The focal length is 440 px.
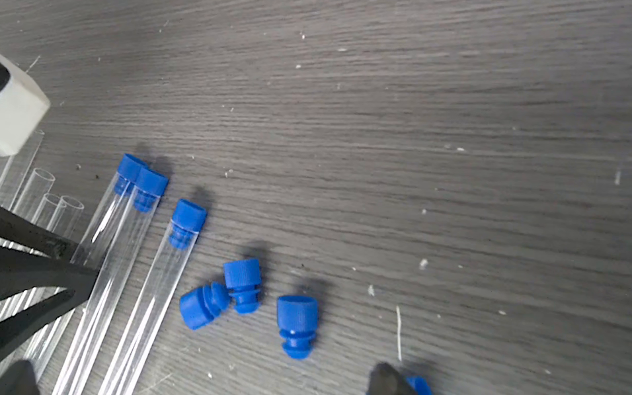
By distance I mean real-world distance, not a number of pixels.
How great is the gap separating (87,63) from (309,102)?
0.183 metres

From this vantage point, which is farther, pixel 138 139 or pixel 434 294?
pixel 138 139

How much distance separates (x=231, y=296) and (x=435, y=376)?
85 mm

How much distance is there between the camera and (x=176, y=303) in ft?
0.734

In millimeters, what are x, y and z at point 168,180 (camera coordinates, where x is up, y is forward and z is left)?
(8, 234, 82)

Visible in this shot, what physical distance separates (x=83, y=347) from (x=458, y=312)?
0.197 m

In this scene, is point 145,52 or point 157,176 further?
point 145,52

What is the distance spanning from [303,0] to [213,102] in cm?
6.9

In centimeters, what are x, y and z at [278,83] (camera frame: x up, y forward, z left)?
(5.3, 21.8, 2.0)

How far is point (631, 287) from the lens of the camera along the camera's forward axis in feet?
0.525

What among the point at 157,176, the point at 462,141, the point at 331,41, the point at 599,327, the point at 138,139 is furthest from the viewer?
the point at 138,139

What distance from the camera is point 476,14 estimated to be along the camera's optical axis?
0.611ft

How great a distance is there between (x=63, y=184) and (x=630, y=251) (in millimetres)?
287

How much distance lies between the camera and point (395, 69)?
7.72 inches

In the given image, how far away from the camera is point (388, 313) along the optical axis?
185 mm

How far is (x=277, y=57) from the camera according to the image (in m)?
0.220

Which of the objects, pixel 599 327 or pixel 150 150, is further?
pixel 150 150

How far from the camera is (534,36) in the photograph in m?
0.178

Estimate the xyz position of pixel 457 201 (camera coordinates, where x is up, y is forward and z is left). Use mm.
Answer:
(0, 180, -49)

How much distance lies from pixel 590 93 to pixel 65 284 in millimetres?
234

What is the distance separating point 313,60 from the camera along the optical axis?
21.2 cm

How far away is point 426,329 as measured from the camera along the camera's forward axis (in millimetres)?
179

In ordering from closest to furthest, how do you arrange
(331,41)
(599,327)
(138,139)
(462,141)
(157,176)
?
(599,327) → (462,141) → (331,41) → (157,176) → (138,139)
